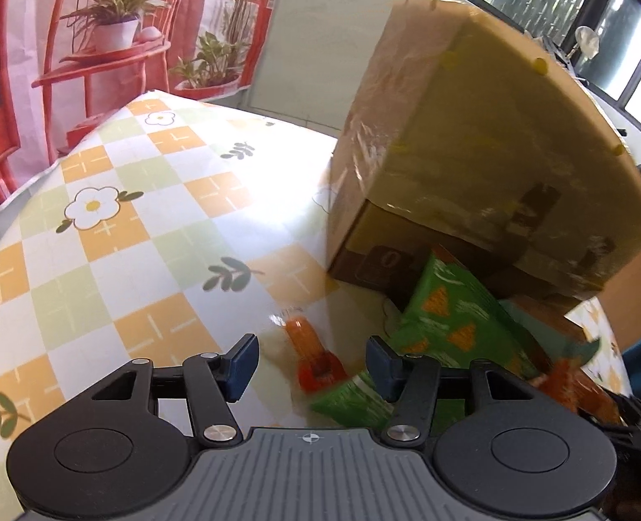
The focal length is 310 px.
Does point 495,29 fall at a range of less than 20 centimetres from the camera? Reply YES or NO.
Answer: YES
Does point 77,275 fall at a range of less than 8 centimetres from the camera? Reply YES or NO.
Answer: NO
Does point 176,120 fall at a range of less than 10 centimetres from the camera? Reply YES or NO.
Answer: NO
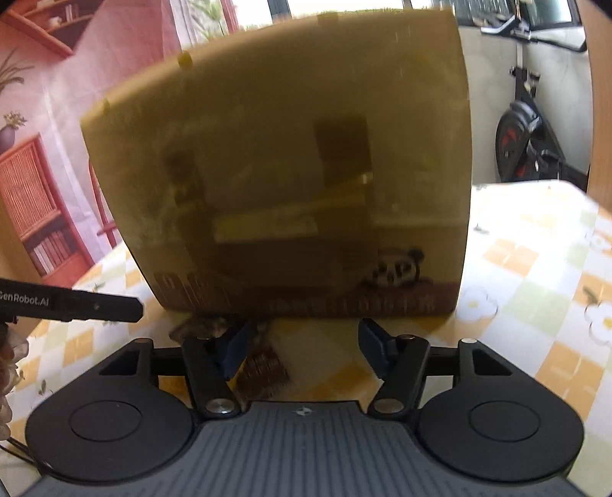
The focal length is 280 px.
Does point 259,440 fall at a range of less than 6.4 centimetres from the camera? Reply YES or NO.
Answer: YES
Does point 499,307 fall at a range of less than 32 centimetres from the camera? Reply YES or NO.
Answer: YES
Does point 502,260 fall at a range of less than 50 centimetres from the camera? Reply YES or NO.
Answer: YES
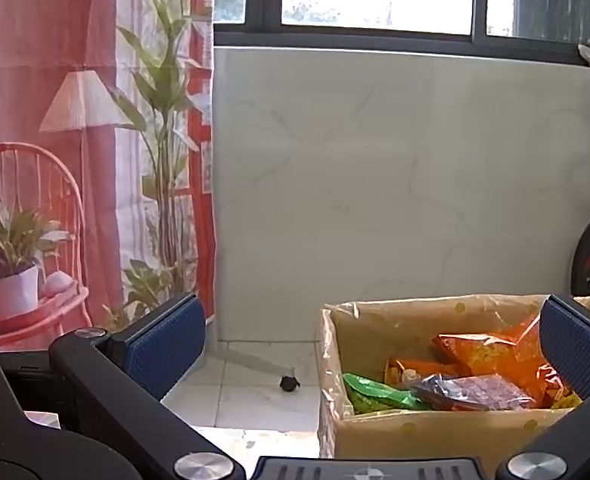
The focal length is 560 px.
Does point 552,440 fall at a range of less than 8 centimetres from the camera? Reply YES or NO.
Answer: YES
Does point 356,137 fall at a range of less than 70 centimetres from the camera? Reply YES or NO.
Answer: NO
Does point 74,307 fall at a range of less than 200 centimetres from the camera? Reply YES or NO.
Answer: YES
